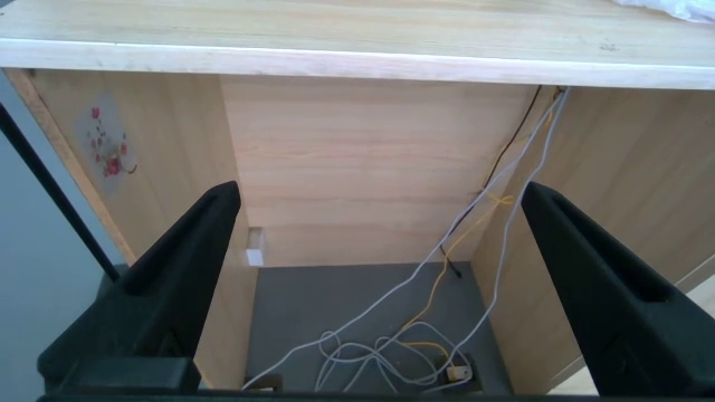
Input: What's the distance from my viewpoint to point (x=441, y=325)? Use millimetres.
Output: 1137 millimetres
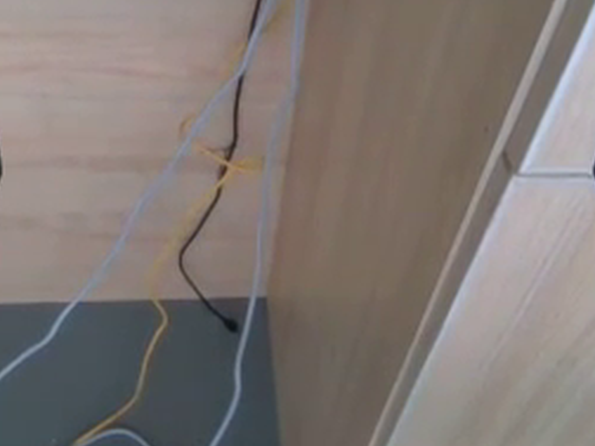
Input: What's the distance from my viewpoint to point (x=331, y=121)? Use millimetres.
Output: 746 millimetres
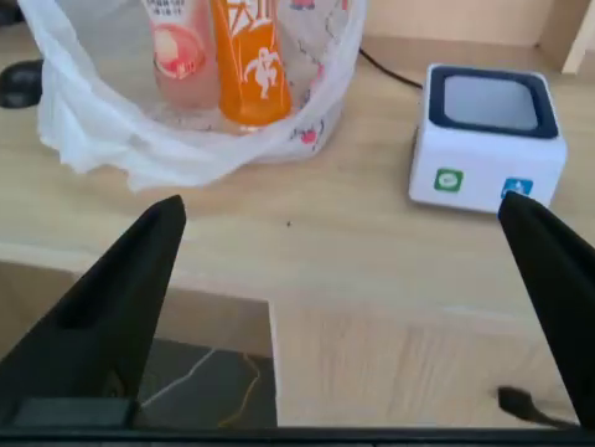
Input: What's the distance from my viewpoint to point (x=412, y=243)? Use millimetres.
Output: 284 millimetres
